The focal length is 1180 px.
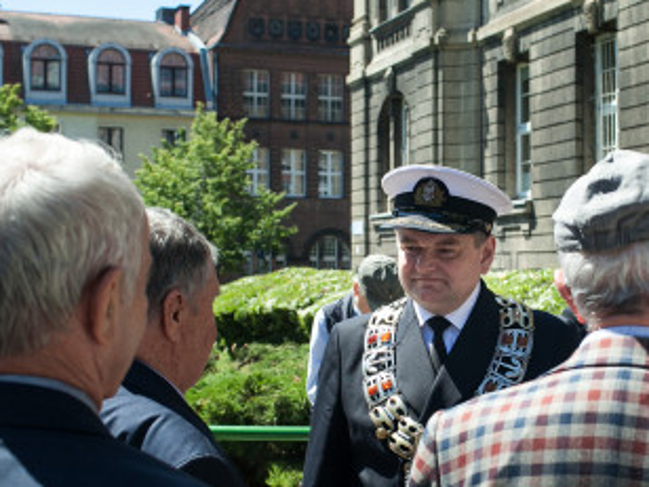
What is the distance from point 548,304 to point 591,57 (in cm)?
1104

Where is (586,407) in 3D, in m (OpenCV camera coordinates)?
(0.47, 0.30, 2.11)

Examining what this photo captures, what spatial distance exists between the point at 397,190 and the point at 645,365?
1.96 m

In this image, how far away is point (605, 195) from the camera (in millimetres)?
2270

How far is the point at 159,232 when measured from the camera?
2922 mm

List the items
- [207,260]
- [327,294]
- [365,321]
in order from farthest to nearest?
1. [327,294]
2. [365,321]
3. [207,260]

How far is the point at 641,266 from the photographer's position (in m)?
2.21

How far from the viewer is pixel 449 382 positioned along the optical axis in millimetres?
3442

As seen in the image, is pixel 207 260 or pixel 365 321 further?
pixel 365 321

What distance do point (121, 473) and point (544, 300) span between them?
9.66 metres

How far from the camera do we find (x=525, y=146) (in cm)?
2397

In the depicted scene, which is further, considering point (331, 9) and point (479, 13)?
point (331, 9)

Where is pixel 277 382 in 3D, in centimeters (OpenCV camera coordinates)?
(-29, 85, 733)

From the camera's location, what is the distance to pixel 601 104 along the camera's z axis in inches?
805

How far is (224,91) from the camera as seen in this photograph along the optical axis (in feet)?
204

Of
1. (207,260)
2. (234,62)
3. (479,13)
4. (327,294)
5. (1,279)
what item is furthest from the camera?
(234,62)

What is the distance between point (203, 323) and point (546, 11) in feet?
63.8

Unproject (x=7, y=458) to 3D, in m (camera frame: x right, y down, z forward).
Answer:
(-0.42, 0.29, 1.64)

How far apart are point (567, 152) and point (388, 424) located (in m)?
18.2

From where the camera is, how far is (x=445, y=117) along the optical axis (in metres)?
25.6

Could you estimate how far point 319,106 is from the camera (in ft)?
209

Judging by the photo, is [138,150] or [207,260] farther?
[138,150]

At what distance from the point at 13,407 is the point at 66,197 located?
304mm
